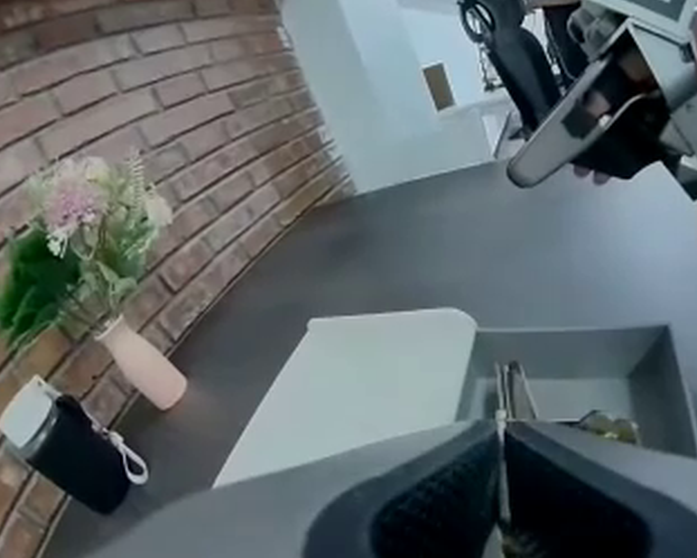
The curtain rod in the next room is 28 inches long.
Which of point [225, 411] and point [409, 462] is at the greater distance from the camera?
Farther: point [225, 411]
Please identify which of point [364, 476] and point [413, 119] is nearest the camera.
Point [364, 476] is closer to the camera.
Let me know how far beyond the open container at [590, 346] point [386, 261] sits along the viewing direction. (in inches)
Roughly 12.6in farther from the camera.
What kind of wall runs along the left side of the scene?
A brick wall
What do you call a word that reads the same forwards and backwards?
A word that reads the same in both directions is called a palindrome.
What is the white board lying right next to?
The white board is next to a grey open tray.
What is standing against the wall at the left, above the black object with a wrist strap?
A pink vase of flowers
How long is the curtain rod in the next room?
28 inches
